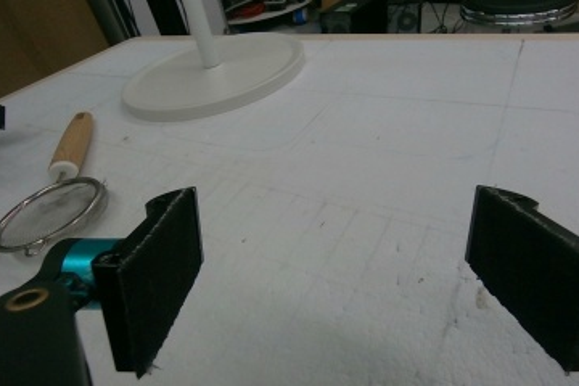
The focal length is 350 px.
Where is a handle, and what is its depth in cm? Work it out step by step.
Location: (73, 145)
Edge pixels: (60, 142), (86, 153)
Apparent span = sqrt((86 - 60)**2 + (153 - 142)**2) = 28 px
Physical span ~ 2.2 cm
Distance = focal length * physical span / apparent span = 350 * 2.2 / 28 = 27.5 cm
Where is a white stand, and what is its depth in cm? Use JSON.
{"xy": [203, 82], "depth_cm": 35.9}
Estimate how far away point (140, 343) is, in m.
0.066
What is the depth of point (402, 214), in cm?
18.7
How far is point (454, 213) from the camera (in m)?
0.182
